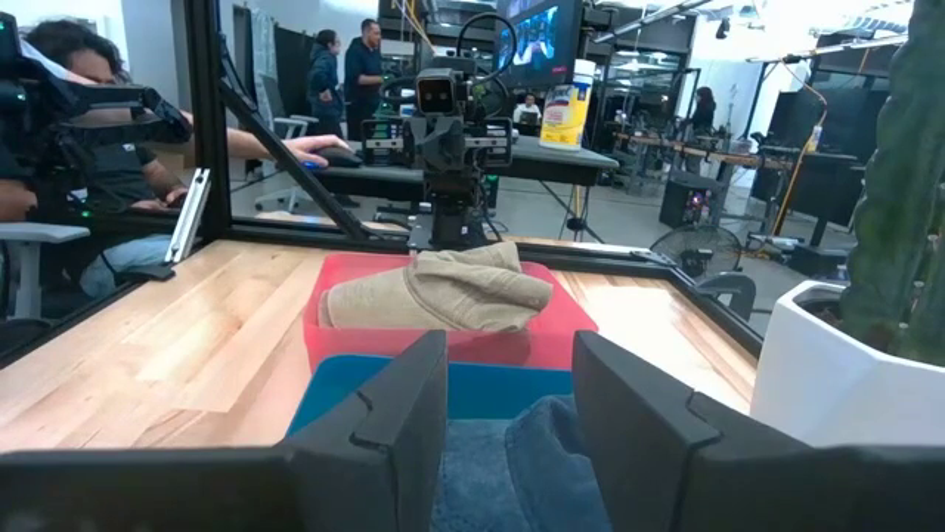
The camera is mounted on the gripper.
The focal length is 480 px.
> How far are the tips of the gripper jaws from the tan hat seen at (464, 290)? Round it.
Right now, the tan hat seen at (464, 290) is 13 in from the gripper tips.
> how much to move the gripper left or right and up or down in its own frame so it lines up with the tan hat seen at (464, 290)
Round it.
The in-plane displacement from the gripper axis to the tan hat seen at (464, 290) amounts to 1 in left and 5 in down.
